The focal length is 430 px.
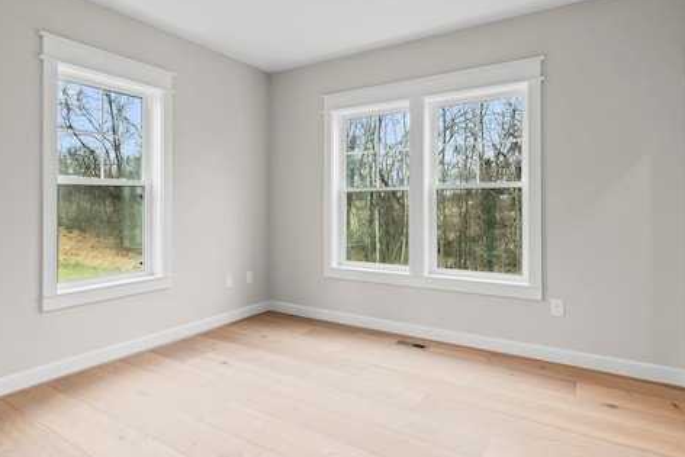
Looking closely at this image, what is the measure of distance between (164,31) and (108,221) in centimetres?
164

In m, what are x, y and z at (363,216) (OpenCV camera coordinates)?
(0.20, -0.12, 4.29)

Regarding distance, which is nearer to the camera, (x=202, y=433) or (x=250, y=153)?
(x=202, y=433)

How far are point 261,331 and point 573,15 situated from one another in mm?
3569

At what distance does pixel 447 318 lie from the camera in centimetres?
375

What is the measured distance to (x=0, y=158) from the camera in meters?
2.47

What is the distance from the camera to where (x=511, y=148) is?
354 cm

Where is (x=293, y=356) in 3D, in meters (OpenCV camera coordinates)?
(-0.39, 0.99, 3.36)

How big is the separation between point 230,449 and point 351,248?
2523 mm

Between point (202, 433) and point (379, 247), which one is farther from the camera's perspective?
point (379, 247)

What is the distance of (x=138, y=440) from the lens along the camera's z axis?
212 centimetres

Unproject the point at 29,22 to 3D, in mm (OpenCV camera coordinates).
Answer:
(-1998, -1316, 2566)

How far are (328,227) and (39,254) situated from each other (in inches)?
96.7

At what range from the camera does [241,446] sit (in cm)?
211

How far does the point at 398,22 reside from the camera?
3393 mm

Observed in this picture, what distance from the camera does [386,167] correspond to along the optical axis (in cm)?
413

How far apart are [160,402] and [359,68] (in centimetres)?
324

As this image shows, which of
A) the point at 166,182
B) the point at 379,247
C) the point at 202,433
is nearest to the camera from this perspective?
the point at 202,433

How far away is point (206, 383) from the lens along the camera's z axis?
2812 mm

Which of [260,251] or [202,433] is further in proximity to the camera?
[260,251]

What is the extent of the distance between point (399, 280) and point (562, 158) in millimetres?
1638

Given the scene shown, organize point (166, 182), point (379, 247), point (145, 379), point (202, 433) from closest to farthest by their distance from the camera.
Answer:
point (202, 433)
point (145, 379)
point (166, 182)
point (379, 247)

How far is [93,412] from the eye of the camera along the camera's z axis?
2.37 meters
